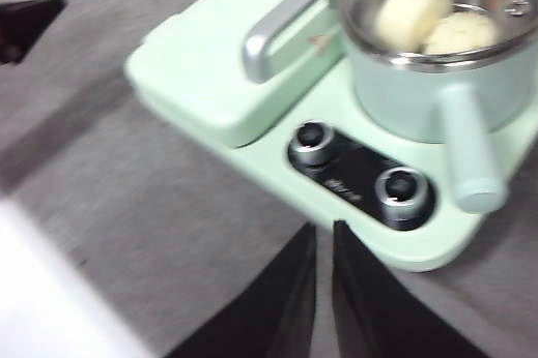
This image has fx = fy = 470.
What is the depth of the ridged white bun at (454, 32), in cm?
33.7
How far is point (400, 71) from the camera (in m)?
0.31
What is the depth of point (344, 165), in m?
0.36
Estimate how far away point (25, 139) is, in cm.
52.9
